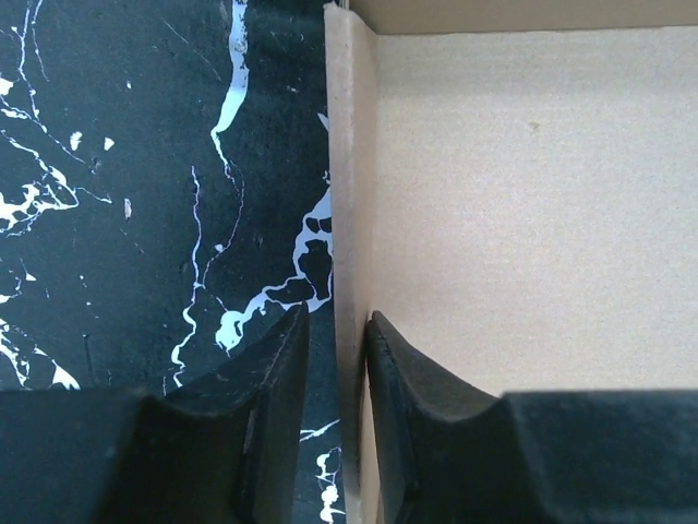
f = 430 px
Q1. Compute the lateral displacement of the cardboard near (515, 180) from the center of the fingertips. Reply in plain English.
A1. Maybe 6.3 cm right.

Q2. Tell me the distance between the camera and the cardboard near (515, 180). Reply in plain English.
A2. 15.0 cm, roughly.

